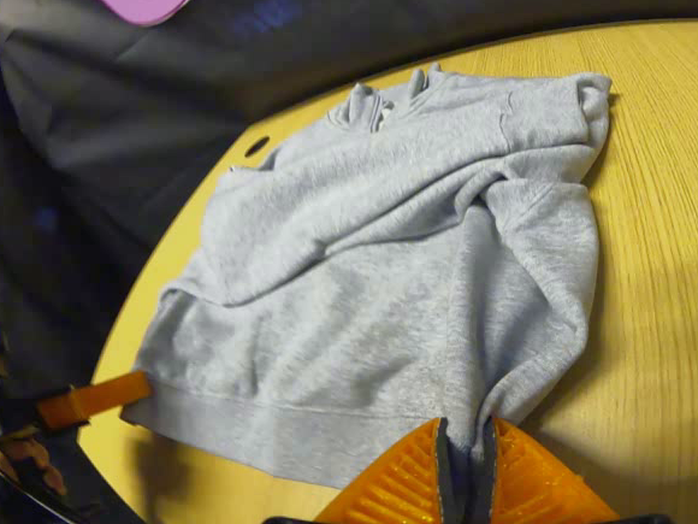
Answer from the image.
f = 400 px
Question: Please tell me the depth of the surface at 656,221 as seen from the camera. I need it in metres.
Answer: 0.178 m

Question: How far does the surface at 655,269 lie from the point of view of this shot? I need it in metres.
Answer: 0.163 m

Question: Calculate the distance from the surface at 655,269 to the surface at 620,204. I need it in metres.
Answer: 0.062 m

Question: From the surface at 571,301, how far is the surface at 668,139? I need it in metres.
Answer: 0.190 m

